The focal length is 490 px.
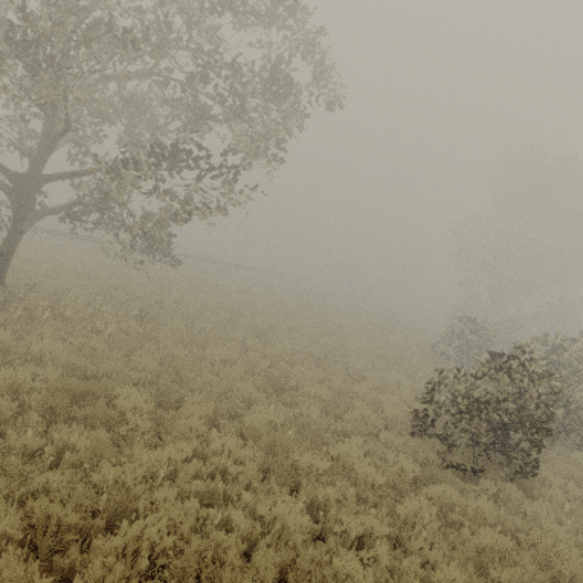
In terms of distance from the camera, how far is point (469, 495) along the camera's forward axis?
9.48m

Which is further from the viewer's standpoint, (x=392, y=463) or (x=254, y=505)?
(x=392, y=463)

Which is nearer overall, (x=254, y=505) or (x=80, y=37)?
(x=254, y=505)

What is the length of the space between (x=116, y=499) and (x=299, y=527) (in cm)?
233

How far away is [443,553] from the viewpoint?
723 centimetres

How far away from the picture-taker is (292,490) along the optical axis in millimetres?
8418

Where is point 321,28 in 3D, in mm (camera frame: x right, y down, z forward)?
(920, -7844, 13916)

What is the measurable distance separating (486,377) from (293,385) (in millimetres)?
5214

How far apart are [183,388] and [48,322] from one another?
4427mm

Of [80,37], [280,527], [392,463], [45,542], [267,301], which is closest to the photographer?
[45,542]

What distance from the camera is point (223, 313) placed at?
2067 centimetres

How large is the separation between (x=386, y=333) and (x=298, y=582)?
24.3 metres

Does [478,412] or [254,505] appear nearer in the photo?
[254,505]

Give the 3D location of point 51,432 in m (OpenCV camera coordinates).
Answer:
(-3.43, 2.01, 7.57)

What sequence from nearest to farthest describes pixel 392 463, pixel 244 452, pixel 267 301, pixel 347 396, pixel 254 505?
pixel 254 505, pixel 244 452, pixel 392 463, pixel 347 396, pixel 267 301

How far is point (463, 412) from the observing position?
10862mm

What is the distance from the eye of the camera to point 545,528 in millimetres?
8393

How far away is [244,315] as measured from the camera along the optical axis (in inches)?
872

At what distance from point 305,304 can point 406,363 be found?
14101 millimetres

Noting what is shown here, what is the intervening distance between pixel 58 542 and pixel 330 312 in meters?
28.2

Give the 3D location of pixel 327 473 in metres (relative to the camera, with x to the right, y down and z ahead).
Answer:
(0.64, 3.02, 8.42)
